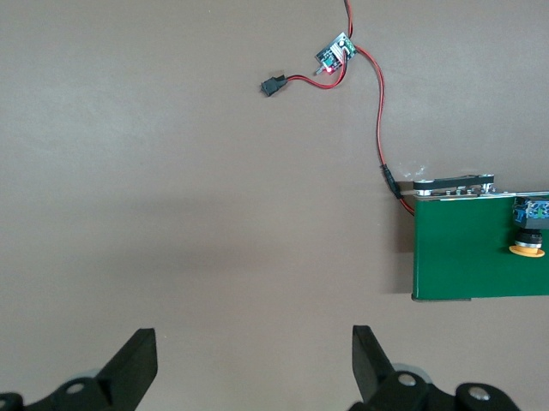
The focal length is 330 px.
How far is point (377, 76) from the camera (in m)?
0.49
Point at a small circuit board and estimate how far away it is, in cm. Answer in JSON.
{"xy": [330, 56], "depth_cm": 48.3}
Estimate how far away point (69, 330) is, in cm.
60.6
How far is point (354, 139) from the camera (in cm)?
51.2
